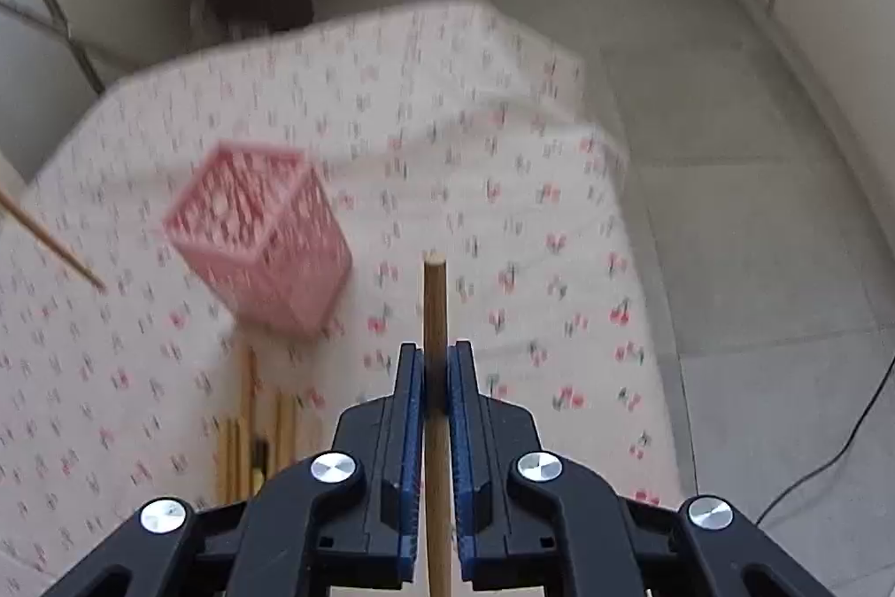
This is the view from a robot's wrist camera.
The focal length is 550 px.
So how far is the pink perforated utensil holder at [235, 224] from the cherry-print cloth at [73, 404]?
I get 19.7 cm.
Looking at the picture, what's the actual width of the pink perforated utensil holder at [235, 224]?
Around 12.0 cm across.
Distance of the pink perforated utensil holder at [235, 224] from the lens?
The depth is 32.0 cm.
